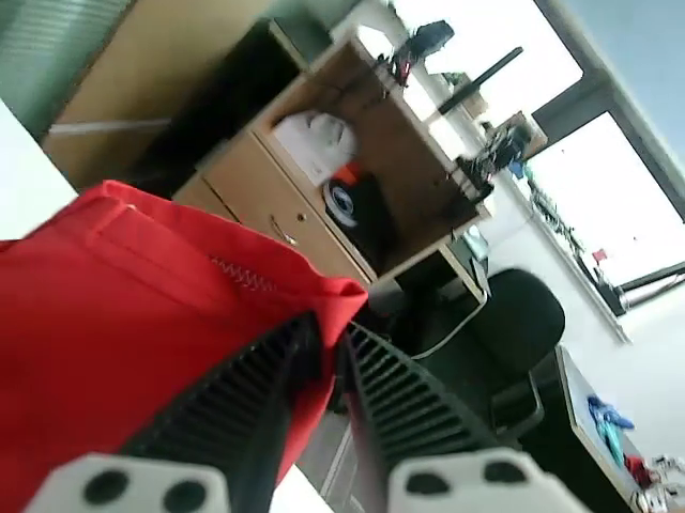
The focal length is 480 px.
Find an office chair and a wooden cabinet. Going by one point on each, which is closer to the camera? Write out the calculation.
Office chair: at (514, 322), depth ≈ 193.5 cm
Wooden cabinet: at (353, 140), depth ≈ 134.4 cm
Depths: 134.4 < 193.5
Closer: wooden cabinet
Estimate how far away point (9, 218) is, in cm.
43.5
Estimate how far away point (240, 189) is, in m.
1.25
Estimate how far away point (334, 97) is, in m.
1.32
